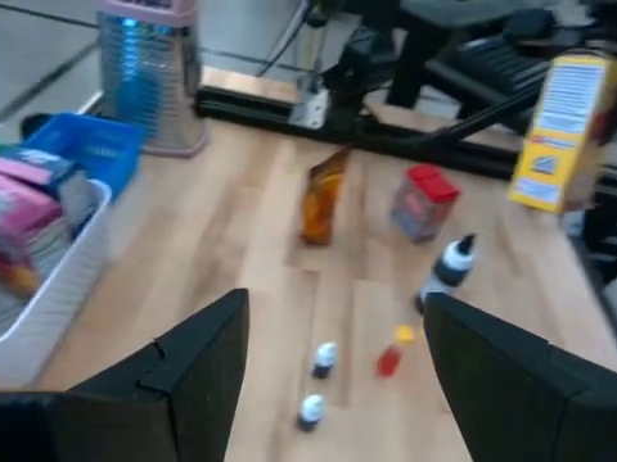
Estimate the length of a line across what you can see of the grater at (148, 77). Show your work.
Real size ≈ 13.0 cm
Opposite edges: (101, 80), (200, 75)
Size in the image = √((200 − 101)² + (80 − 75)²) = 99 px
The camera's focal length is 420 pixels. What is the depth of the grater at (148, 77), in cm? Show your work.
Distance from the camera = focal length × real size ÷ size in the image = 420 × 13.0 ÷ 99 = 55.2 cm
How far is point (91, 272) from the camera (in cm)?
40.7
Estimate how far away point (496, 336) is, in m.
0.078
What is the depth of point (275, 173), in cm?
60.8
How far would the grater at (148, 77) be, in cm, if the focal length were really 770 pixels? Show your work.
Distance from the camera = focal length × real size ÷ size in the image = 770 × 13.0 ÷ 99 = 101.1 cm
